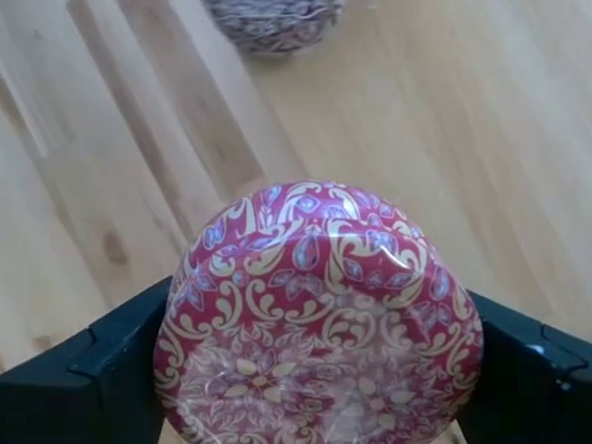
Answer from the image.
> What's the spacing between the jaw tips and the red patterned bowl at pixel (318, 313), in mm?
The fingertips are 41 mm from the red patterned bowl.
